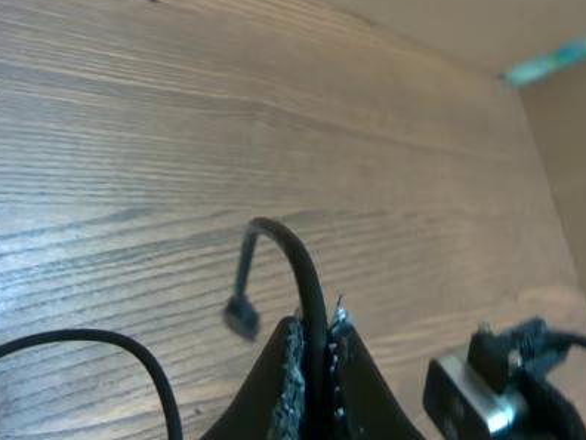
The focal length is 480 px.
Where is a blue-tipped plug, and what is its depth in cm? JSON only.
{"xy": [241, 319], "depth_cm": 35.4}
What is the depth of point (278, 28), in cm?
49.1
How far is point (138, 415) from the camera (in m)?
0.285
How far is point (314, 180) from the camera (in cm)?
45.5
